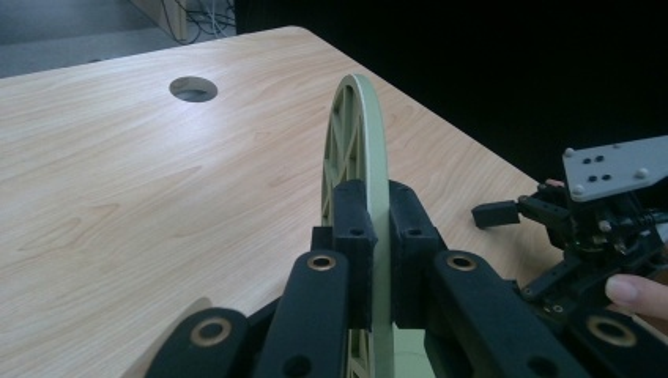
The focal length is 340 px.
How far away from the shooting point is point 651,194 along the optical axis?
0.702 ft

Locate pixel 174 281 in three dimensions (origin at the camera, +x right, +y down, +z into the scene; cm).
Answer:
(-10.8, 6.2, 23.0)

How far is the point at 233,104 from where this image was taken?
0.37m

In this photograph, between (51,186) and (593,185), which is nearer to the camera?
(593,185)

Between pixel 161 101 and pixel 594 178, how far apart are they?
1.243 ft

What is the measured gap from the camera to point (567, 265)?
0.798ft

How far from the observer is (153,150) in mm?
301

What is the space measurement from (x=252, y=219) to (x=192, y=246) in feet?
0.17

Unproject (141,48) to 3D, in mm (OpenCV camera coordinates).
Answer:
(-785, -574, 1378)

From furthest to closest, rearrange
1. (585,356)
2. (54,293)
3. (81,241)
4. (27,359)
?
(81,241)
(54,293)
(27,359)
(585,356)

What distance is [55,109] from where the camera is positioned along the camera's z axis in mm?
303

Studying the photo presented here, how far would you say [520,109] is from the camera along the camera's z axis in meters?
0.74

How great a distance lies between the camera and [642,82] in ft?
1.93

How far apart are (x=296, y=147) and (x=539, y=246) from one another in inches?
10.61

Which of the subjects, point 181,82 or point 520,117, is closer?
point 181,82

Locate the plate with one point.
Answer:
(356, 125)

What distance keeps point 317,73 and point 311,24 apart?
777 mm

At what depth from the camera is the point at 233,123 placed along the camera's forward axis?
1.157ft
